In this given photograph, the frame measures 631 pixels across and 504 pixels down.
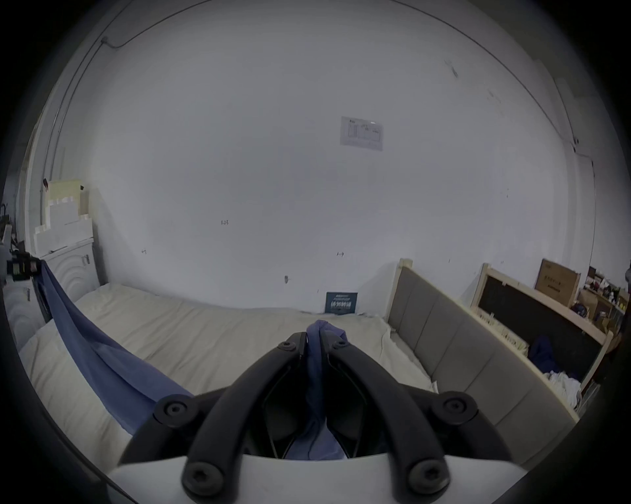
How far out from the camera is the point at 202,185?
82.4 centimetres

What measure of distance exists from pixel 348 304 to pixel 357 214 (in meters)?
0.50

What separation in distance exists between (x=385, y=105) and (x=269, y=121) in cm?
62.8

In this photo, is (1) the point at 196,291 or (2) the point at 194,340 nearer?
(2) the point at 194,340

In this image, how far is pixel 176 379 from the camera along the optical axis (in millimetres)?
410

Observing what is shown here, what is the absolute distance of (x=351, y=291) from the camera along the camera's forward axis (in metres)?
1.01

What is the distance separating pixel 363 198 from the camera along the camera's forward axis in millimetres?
886

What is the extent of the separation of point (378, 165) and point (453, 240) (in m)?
0.67

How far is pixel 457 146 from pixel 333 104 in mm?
805

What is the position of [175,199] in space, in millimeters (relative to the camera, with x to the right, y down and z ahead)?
(-781, -294, 827)

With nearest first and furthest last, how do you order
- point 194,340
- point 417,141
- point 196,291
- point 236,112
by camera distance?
point 194,340 → point 236,112 → point 417,141 → point 196,291

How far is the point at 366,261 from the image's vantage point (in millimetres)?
968

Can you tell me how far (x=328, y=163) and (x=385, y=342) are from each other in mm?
859

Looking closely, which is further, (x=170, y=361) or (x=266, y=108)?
(x=266, y=108)

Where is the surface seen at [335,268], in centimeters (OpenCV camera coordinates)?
(10.3, 8.2, 96.8)

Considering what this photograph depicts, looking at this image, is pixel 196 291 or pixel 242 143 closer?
pixel 242 143

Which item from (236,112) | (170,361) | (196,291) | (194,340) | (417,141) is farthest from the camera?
(196,291)

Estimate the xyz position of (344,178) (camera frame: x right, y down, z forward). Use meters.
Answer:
(0.138, -0.361, 0.859)

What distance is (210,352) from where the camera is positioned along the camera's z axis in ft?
1.93

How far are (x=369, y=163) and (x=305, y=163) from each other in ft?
1.05

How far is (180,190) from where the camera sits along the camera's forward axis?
817 millimetres

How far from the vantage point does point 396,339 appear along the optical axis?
2.387ft

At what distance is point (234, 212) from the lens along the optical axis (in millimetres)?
871
